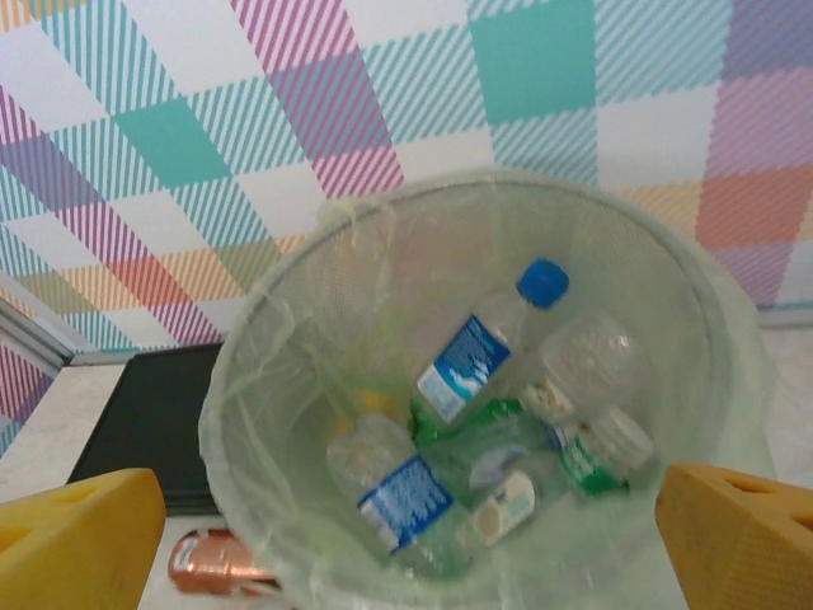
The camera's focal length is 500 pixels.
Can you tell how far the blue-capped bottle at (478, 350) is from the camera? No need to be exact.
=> 36 centimeters
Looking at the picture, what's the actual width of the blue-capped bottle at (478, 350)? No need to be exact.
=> 4 centimeters
